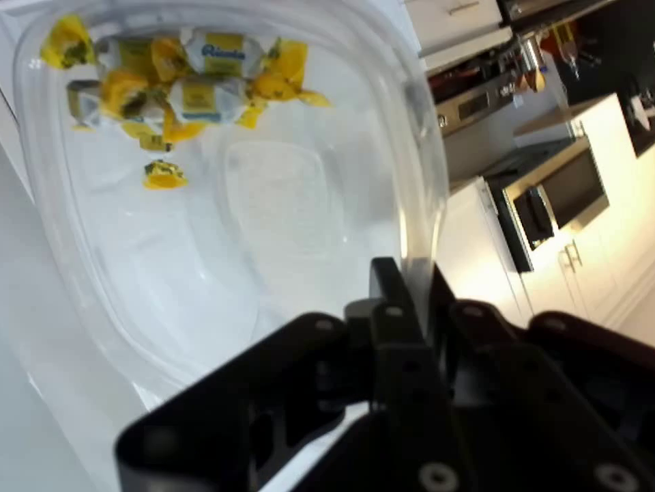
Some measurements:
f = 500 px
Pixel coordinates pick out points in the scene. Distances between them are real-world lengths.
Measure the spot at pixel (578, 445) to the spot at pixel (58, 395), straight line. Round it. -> About 2.2 m apart.
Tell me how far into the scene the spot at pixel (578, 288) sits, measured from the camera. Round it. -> Approximately 2.7 m.
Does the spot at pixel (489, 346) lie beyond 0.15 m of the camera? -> nope
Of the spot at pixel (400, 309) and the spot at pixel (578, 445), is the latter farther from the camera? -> nope
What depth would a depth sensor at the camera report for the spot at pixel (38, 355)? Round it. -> About 1.9 m from the camera.
